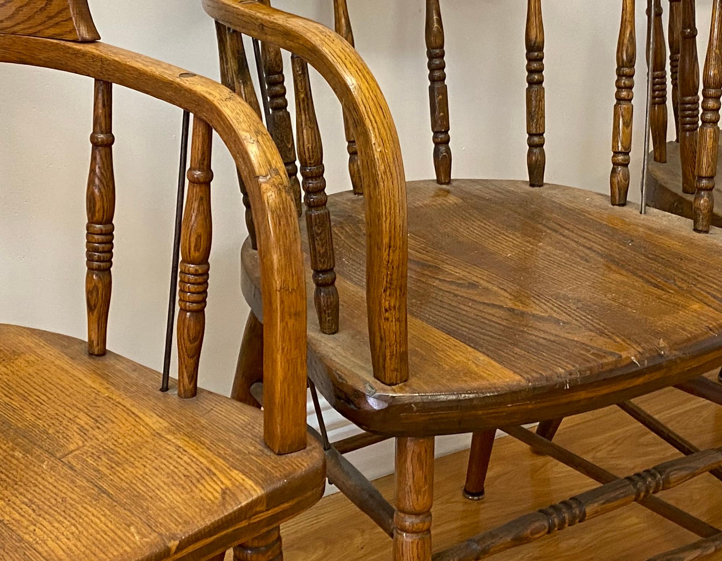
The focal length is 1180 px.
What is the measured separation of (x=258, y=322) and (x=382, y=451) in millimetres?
502

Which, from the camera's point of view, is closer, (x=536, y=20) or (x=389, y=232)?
(x=389, y=232)

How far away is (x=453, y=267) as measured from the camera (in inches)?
43.6

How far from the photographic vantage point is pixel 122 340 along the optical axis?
1361 mm

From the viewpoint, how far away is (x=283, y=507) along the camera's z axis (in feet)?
2.52

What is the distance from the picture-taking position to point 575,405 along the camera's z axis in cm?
92

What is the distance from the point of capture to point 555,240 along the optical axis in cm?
117

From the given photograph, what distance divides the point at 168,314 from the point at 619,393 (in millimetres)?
362

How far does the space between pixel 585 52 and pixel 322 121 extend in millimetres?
416

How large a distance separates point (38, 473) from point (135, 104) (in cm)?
59

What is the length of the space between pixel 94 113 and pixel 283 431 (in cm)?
31

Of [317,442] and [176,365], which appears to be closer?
[317,442]

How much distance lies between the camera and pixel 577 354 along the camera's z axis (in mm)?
932

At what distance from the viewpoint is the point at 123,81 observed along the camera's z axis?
34.4 inches

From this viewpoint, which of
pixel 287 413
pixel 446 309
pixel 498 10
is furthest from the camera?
pixel 498 10

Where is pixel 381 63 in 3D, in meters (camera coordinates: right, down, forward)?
(0.02, -0.26, 1.43)

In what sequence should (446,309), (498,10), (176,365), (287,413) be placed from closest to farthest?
1. (287,413)
2. (446,309)
3. (176,365)
4. (498,10)

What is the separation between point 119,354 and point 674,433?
0.74 m

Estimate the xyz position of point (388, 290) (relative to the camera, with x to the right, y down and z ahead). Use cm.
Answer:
(2, 1, 86)

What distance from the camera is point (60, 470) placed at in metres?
0.78

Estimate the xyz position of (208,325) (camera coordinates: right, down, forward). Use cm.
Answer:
(-19, 6, 143)

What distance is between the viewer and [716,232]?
3.87ft

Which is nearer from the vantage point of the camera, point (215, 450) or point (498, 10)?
point (215, 450)
